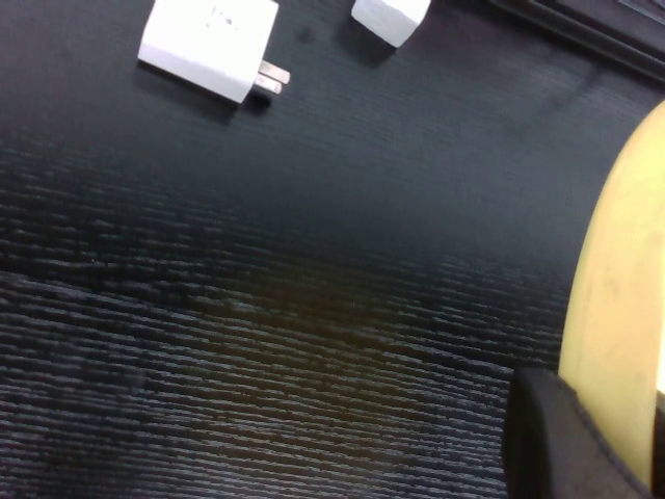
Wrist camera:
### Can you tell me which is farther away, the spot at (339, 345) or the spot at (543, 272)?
the spot at (543, 272)

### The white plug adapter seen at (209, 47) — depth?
29 centimetres

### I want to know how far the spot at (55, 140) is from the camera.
29 centimetres

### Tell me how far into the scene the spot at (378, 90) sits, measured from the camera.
36 centimetres

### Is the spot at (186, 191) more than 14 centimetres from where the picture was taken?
yes

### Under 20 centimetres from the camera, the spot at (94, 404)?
no

